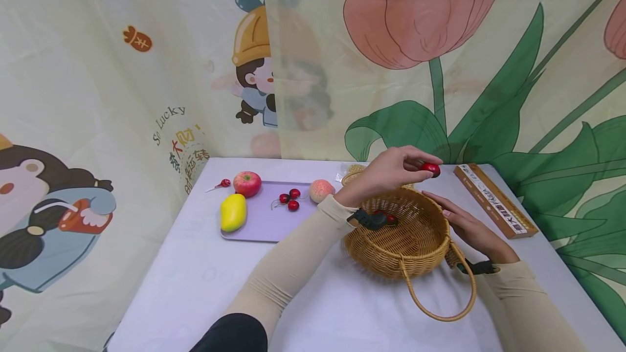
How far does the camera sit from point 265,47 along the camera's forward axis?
0.55 m

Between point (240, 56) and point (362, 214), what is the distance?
1.626ft

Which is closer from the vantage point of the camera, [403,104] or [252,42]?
[252,42]

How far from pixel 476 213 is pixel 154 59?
98.4cm

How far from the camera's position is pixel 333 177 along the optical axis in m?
0.73

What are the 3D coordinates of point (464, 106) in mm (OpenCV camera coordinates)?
(408, -210, 625)

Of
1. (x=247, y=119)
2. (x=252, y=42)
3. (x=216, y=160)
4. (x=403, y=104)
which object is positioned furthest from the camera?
(x=216, y=160)

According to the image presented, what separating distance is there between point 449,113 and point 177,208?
2.728 ft

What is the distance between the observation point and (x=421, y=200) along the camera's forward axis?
1.826ft

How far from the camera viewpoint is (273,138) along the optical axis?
757 mm

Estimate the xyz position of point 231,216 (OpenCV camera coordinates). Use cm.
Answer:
(-21.3, 11.5, 59.5)

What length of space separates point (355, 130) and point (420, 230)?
0.36m

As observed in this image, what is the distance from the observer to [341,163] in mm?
777

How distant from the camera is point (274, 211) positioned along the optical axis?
0.65 m

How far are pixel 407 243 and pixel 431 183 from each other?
26.2cm

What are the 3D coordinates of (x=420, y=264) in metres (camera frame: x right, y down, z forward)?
(0.202, 0.186, 0.440)

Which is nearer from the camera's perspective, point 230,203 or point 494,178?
point 230,203

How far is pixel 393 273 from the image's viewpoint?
1.494ft

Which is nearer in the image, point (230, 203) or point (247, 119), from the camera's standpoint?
point (230, 203)

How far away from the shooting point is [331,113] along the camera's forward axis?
2.183ft

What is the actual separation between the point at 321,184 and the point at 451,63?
45.0cm

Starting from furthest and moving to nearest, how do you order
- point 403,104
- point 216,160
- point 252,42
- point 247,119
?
1. point 216,160
2. point 247,119
3. point 403,104
4. point 252,42

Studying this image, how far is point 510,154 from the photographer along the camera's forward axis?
74.0cm
